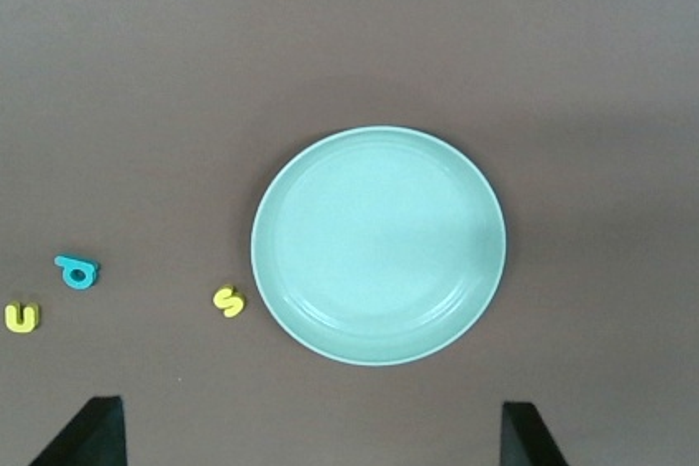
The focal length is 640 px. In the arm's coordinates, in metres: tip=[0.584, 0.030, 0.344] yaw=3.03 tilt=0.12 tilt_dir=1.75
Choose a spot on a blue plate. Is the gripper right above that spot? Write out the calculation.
Blue plate: pixel (377, 242)
Going straight down, the gripper lands at: (326, 159)
Gap right in the picture: about 0.039 m
Gap up in the picture: about -0.069 m
Picture right, in the arm's axes = (cos(yaw), sin(yaw)) = (cos(3.03), sin(3.03)) = (-0.994, 0.111)
Picture up, in the arm's axes = (-sin(yaw), cos(yaw)) = (-0.111, -0.994)
Move = gap right * picture right + gap up * picture up = 0.039 * (-0.994, 0.111) + (-0.069) * (-0.111, -0.994) = (-0.031, 0.073) m
Goal = tip + move = (0.584, 0.030) + (-0.031, 0.073) = (0.553, 0.103) m
Length of the move = sqrt((-0.031)^2 + 0.073^2) = 0.079 m
Lined up (within 0.02 m)? 0.079 >= 0.02, so no
